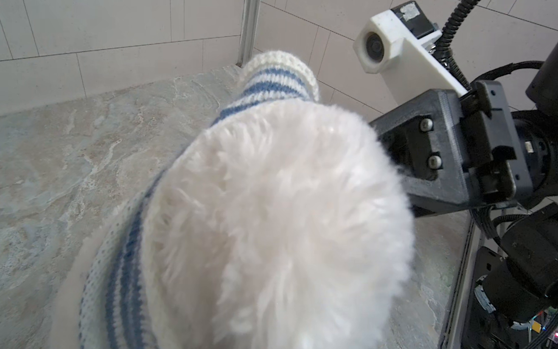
Measure how much further back the point at 189,1 is relative to the point at 407,105.
(A) 502 mm (B) 184 mm (C) 304 mm
A
Give me the depth of the point at 286,148.
(A) 40 mm (B) 73 mm
B
From where the camera is, is the point at 519,56 the more distant one compared to the point at 28,281?
(A) No (B) Yes
B
From this vantage point, how far off is the point at 23,322?
(A) 274 mm (B) 971 mm (C) 636 mm (D) 417 mm
A
